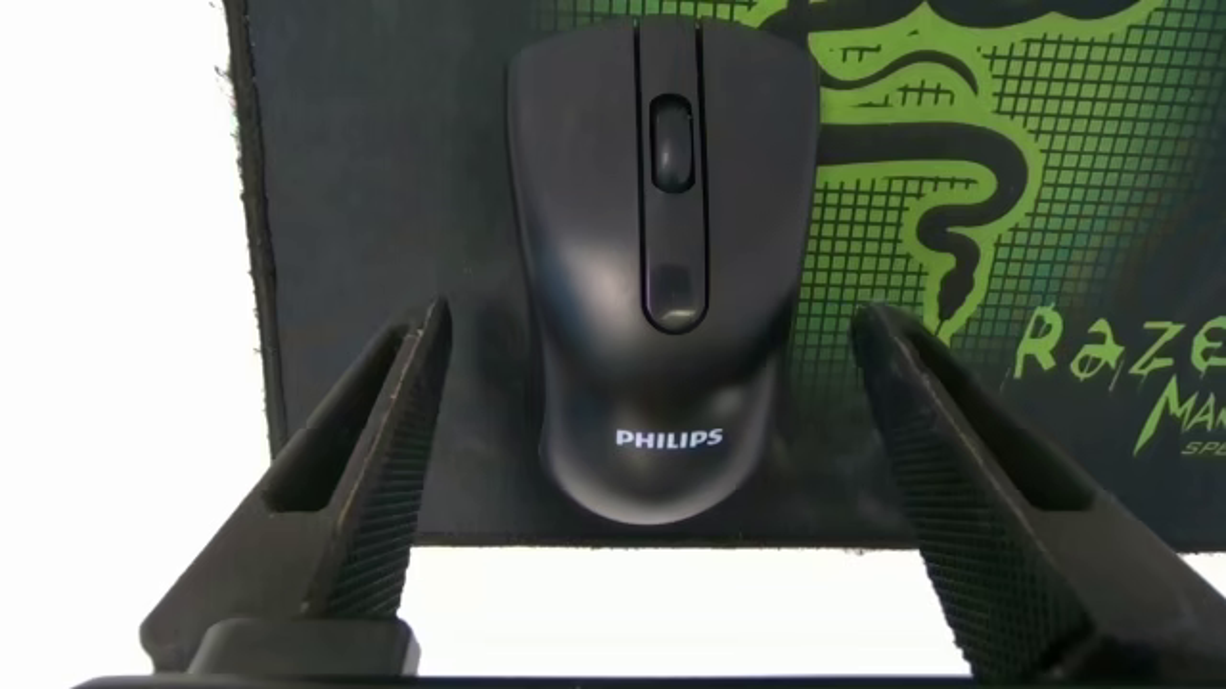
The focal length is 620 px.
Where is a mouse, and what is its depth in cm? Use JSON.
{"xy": [661, 104], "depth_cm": 10.0}
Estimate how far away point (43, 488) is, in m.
0.151
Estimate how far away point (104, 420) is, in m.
0.146
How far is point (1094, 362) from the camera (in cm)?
15.5
